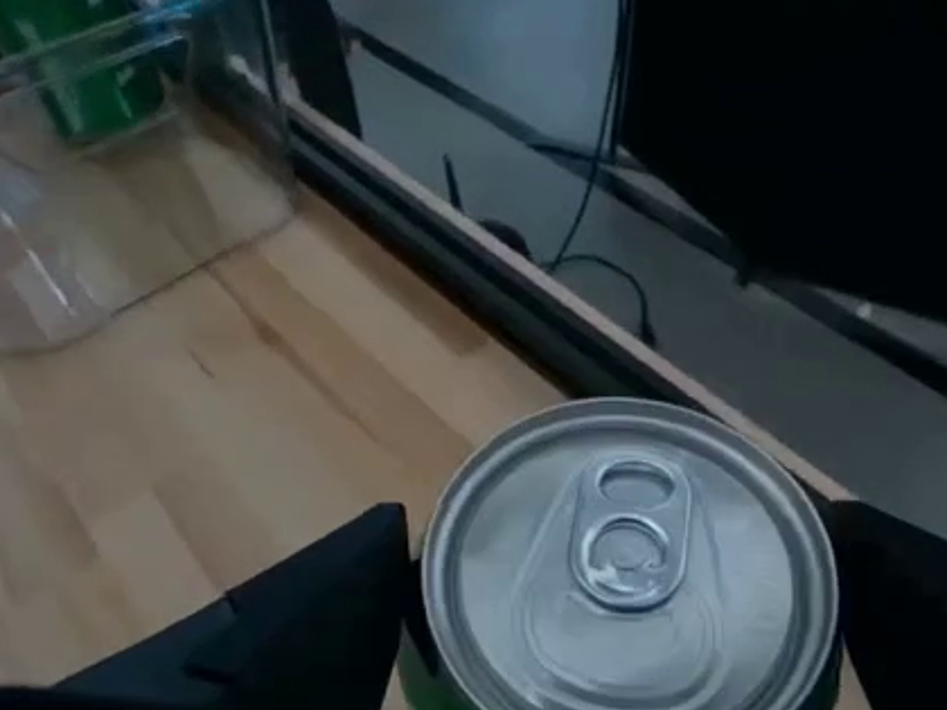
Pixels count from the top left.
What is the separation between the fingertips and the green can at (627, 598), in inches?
0.8 inches
